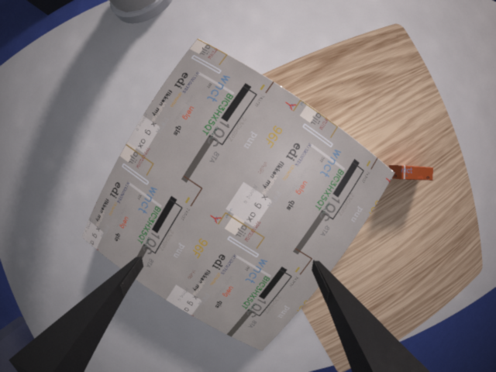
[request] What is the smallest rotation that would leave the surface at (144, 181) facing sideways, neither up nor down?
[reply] 90°
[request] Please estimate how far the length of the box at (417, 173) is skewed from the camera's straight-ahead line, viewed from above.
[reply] 87°
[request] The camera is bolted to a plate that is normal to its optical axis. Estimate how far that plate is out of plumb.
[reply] 85°
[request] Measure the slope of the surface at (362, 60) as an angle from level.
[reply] 0°
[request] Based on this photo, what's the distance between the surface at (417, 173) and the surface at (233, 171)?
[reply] 0.208 m
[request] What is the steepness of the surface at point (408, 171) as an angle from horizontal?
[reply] 0°
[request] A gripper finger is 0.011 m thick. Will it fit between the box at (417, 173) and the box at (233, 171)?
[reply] yes
